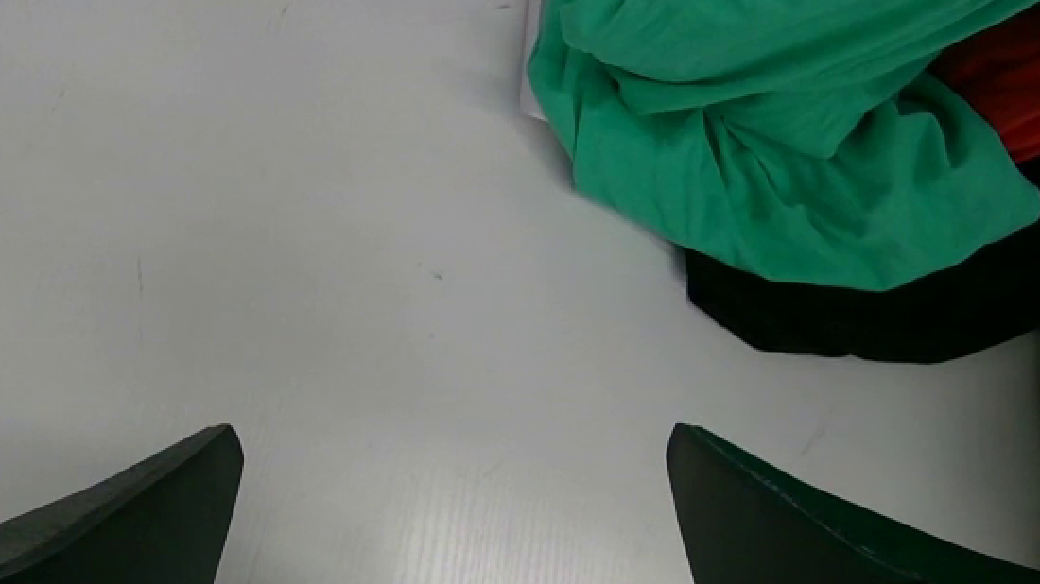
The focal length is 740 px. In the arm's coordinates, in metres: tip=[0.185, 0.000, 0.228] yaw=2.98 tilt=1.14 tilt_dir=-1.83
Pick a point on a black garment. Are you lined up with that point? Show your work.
Black garment: at (957, 312)
Where the gripper would land if lowered straight down: (364, 500)
Error right in the image ≈ 0.346 m
Error up in the image ≈ 0.111 m
Image right, in the arm's axes = (cos(yaw), sin(yaw)) = (cos(2.98), sin(2.98)) = (-0.987, 0.161)
Image up, in the arm's axes = (-sin(yaw), cos(yaw)) = (-0.161, -0.987)
Move = error right × image right + error up × image up = 0.346 × (-0.987, 0.161) + 0.111 × (-0.161, -0.987) = (-0.359, -0.054) m
Goal = tip + move = (0.185, 0.000) + (-0.359, -0.054) = (-0.174, -0.054) m
Distance to move = √((-0.359)² + (-0.054)²) = 0.363 m
Lined up (within 0.02 m)? 0.363 ≥ 0.02, so no
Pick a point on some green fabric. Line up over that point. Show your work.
Green fabric: at (740, 38)
Where the gripper would land if lowered straight down: (364, 500)
Error right in the image ≈ 0.150 m
Error up in the image ≈ 0.195 m
Image right, in the arm's axes = (cos(yaw), sin(yaw)) = (cos(2.98), sin(2.98)) = (-0.987, 0.161)
Image up, in the arm's axes = (-sin(yaw), cos(yaw)) = (-0.161, -0.987)
Move = error right × image right + error up × image up = 0.150 × (-0.987, 0.161) + 0.195 × (-0.161, -0.987) = (-0.179, -0.168) m
Goal = tip + move = (0.185, 0.000) + (-0.179, -0.168) = (0.006, -0.168) m
Distance to move = √((-0.179)² + (-0.168)²) = 0.245 m
Lined up to begin with (within 0.02 m)? 0.245 ≥ 0.02, so no
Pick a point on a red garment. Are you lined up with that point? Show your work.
Red garment: at (1005, 68)
Where the gripper would land if lowered straight down: (364, 500)
Error right in the image ≈ 0.299 m
Error up in the image ≈ 0.205 m
Image right, in the arm's axes = (cos(yaw), sin(yaw)) = (cos(2.98), sin(2.98)) = (-0.987, 0.161)
Image up, in the arm's axes = (-sin(yaw), cos(yaw)) = (-0.161, -0.987)
Move = error right × image right + error up × image up = 0.299 × (-0.987, 0.161) + 0.205 × (-0.161, -0.987) = (-0.328, -0.154) m
Goal = tip + move = (0.185, 0.000) + (-0.328, -0.154) = (-0.143, -0.154) m
Distance to move = √((-0.328)² + (-0.154)²) = 0.362 m
Lined up (within 0.02 m)? 0.362 ≥ 0.02, so no
